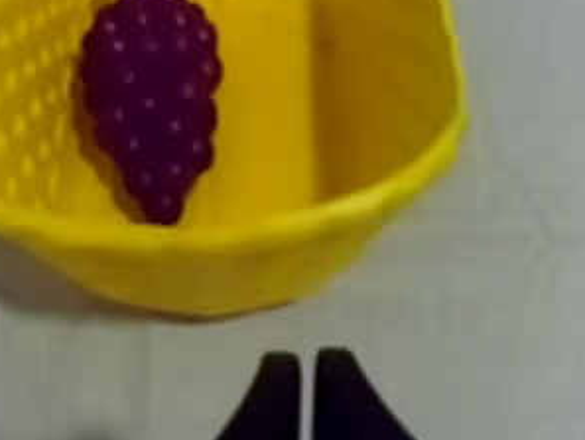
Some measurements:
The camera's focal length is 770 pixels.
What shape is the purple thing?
It is a bumpy cluster that tapers to a narrow point at the bottom.
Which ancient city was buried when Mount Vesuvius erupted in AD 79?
Pompeii
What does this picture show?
A purple bunch of toy-like grapes lies in a yellow basket on a pale surface, with the two dark tips of a gripper at the bottom edge.
Depth of the grapes seen at <150, 83> from the viewer in mm?
336mm
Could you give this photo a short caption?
Toy grapes in a yellow basket
Depth of point <284, 225> from the viewer in mm?
236mm
